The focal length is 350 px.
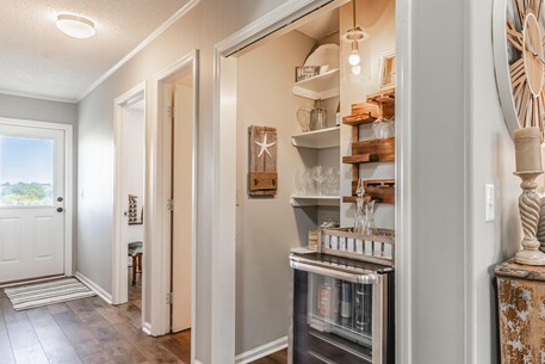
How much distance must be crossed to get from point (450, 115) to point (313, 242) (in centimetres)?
110

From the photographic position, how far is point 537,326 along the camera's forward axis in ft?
3.43

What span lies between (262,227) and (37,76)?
3.64m

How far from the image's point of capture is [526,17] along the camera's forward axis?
1408mm

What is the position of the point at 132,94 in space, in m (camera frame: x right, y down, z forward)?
(-1.36, -0.86, 3.68)

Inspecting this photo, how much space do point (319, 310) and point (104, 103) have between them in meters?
3.86

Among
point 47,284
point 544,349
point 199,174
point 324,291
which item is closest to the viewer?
point 544,349

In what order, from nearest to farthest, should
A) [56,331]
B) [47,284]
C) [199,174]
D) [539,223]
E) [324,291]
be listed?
[539,223], [324,291], [199,174], [56,331], [47,284]

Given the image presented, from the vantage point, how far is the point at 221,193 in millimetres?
2334

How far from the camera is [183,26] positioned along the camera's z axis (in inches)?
112

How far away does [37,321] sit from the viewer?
359 cm

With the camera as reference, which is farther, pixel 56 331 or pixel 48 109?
pixel 48 109

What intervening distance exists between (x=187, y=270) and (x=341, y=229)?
1.92 meters

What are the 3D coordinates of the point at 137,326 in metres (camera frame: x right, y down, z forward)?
(-1.23, 1.35, 3.37)

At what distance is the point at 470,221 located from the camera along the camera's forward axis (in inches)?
40.9

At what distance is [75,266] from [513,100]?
5797 mm

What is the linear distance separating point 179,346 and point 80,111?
13.1 feet

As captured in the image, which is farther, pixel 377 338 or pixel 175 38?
pixel 175 38

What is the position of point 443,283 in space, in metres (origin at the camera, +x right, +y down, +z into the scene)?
(0.57, 0.34, 1.11)

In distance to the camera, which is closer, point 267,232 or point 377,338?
point 377,338

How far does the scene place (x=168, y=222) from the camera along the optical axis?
3.23 metres

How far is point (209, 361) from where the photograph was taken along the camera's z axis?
7.70ft

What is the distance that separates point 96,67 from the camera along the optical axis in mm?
4186
